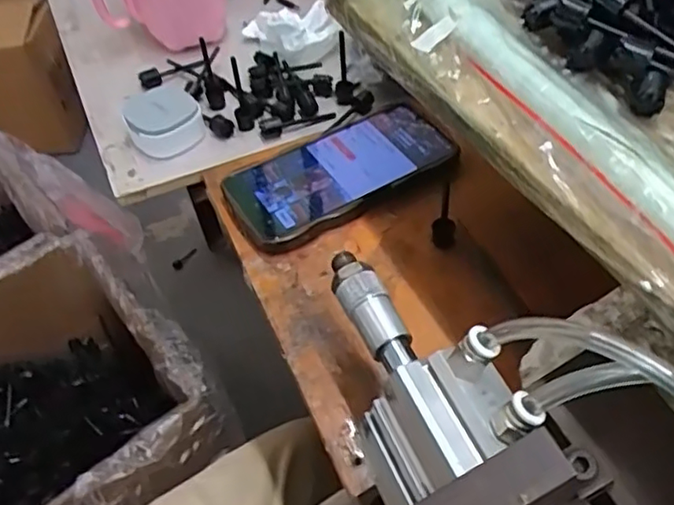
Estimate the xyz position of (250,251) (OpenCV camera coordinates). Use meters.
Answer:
(-0.057, -0.001, 0.419)

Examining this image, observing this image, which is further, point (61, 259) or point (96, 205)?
point (96, 205)

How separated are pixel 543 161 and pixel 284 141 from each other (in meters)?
0.271

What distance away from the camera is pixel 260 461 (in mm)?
529

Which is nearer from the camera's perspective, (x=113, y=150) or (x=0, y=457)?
(x=113, y=150)

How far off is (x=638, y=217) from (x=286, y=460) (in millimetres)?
381

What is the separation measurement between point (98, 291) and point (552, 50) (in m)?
0.693

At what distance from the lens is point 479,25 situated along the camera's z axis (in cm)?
31.3

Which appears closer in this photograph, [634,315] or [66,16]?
[634,315]

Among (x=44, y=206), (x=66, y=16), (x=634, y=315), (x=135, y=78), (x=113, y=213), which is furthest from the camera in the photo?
(x=113, y=213)

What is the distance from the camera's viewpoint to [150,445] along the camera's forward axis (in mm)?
618

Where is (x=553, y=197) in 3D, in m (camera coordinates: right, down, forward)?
(0.090, -0.023, 0.254)

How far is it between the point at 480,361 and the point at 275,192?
23.2 centimetres

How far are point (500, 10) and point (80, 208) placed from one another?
91.8cm

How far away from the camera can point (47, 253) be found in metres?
0.779

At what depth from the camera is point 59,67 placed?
141.5cm

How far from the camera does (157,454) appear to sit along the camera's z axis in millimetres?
620

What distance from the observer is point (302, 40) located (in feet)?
1.749

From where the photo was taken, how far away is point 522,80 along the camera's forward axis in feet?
0.940

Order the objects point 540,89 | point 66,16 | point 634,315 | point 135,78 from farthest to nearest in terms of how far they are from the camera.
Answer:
1. point 66,16
2. point 135,78
3. point 634,315
4. point 540,89

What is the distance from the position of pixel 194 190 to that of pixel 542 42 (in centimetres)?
96.6

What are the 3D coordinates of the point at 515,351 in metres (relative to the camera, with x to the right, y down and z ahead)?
(0.071, 0.039, 0.243)

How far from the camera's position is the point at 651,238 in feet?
0.740
